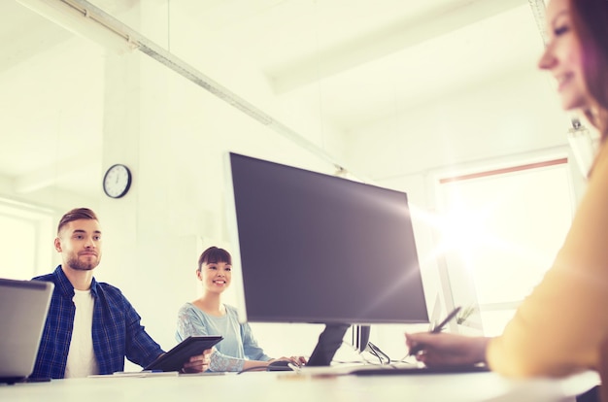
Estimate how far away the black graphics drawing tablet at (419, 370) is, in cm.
114.6
